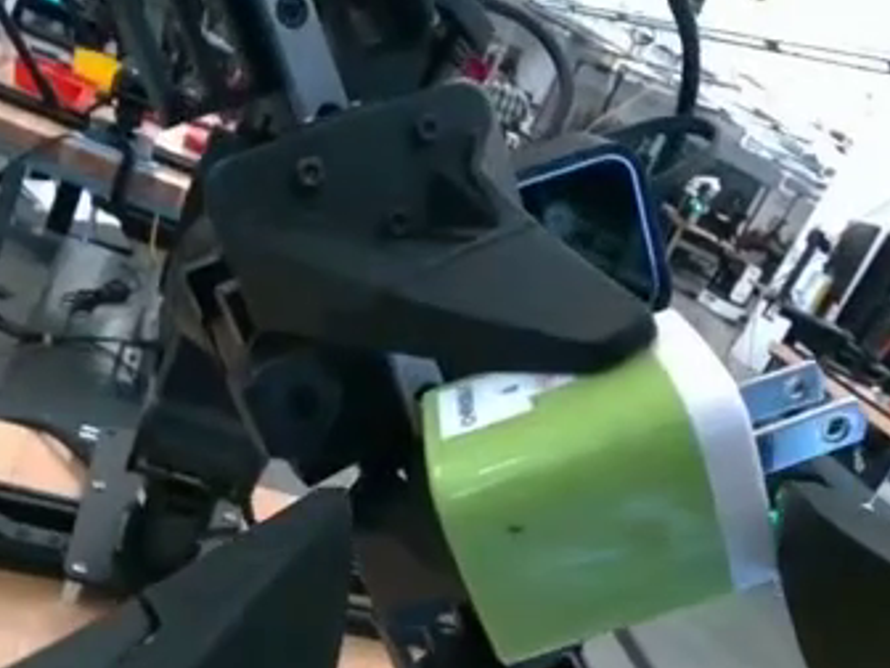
the digital display fingertip range (mm) = 129
